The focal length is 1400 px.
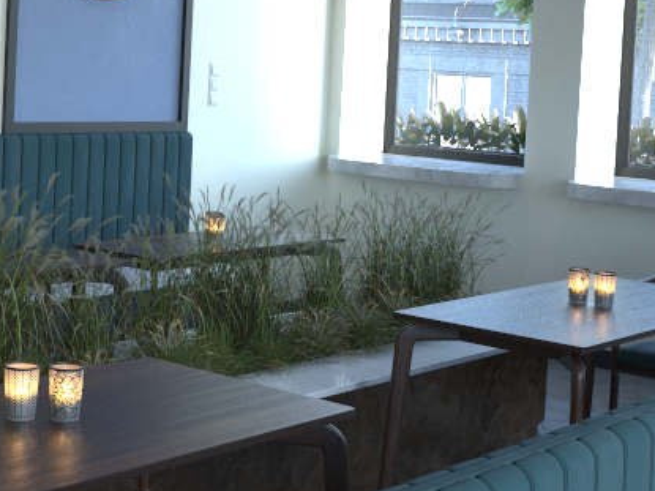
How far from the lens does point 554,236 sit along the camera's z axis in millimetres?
7854

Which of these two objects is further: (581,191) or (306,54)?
(306,54)

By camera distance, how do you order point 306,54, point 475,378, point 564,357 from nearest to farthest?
point 564,357
point 475,378
point 306,54

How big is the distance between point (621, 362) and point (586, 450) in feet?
11.6

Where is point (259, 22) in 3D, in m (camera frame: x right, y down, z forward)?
(-0.40, -1.30, 8.13)

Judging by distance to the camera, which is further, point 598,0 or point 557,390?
point 598,0

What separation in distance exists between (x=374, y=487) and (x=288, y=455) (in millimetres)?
585

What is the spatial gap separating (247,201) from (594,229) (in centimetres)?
199

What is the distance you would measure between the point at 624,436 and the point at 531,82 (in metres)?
5.48

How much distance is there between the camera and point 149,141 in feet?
24.3

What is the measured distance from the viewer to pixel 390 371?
512 cm

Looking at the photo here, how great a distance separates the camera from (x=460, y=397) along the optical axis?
556 cm

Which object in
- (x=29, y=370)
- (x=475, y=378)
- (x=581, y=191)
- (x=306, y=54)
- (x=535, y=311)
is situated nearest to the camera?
(x=29, y=370)

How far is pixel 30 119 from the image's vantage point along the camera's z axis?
22.4 ft

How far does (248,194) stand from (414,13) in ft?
5.55

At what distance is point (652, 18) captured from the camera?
7933 mm

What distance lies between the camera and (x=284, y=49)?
8344 millimetres

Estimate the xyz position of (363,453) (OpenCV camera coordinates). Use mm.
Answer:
(125, 735, 5083)

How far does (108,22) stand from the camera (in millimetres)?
7166

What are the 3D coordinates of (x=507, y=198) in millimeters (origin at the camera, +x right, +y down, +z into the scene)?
(1016, -274, 8017)

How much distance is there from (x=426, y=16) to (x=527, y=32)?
2.40 feet

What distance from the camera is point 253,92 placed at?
26.8ft
